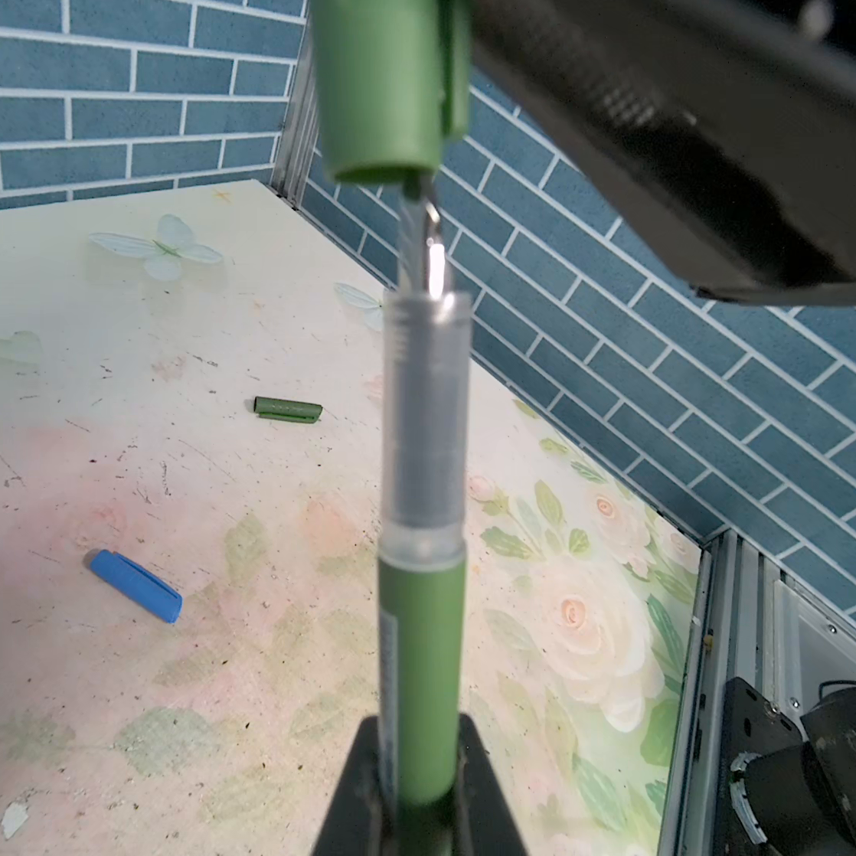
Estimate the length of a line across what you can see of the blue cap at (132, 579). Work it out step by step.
Physical size ~ 6.0 cm
Edge pixels: (96, 555), (180, 612)
Size in the image = sqrt((180 - 96)**2 + (612 - 555)**2) = 102 px
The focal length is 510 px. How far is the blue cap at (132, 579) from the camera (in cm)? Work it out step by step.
Depth = focal length * physical size / size in the image = 510 * 6.0 / 102 = 30.0 cm
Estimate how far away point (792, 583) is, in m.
0.61
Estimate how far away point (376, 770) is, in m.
0.08
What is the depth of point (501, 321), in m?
0.67
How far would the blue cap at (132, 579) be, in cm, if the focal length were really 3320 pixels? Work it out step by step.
Depth = focal length * physical size / size in the image = 3320 * 6.0 / 102 = 195.3 cm
